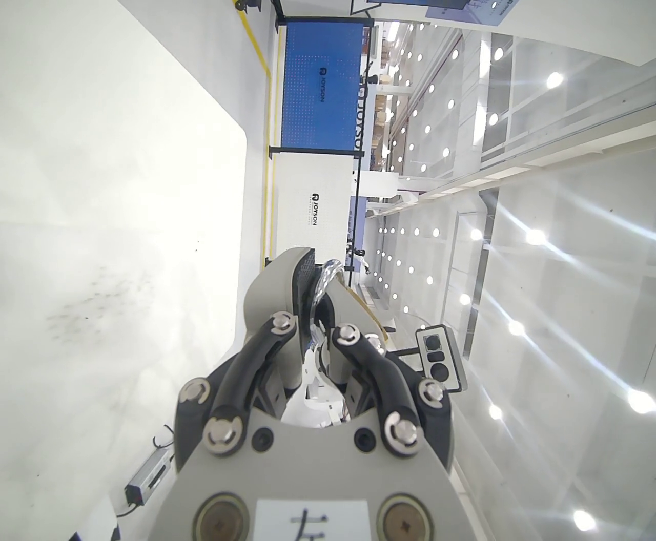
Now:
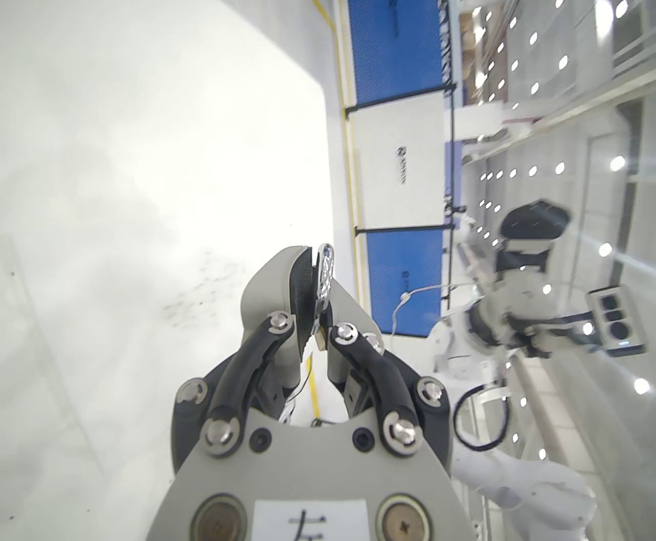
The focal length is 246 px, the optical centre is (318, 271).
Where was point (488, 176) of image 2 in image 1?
[384, 230]
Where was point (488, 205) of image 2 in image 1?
[382, 254]
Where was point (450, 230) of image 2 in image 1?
[349, 272]
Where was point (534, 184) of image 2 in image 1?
[417, 242]
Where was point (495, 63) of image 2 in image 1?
[397, 142]
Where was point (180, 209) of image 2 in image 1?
[82, 223]
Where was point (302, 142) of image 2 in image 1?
[219, 177]
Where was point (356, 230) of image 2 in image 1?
[267, 261]
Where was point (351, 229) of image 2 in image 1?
[262, 259]
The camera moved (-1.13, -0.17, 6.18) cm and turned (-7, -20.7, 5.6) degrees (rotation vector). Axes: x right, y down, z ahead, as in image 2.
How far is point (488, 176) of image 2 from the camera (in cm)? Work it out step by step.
In image 1: (384, 230)
Lens distortion: small
Corrected for the turn = (384, 230) rotated by (7, 20.7, -5.6) degrees = (492, 174)
Parallax in x = 492 - 488 = 4 px, too small to triangulate
Depth by eye ≈ 571.1 cm
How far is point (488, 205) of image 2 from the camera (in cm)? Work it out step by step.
In image 1: (382, 254)
Lens distortion: small
Corrected for the turn = (382, 254) rotated by (7, 20.7, -5.6) degrees = (490, 204)
Parallax in x = 490 - 488 = 2 px, too small to triangulate
Depth by eye ≈ 586.5 cm
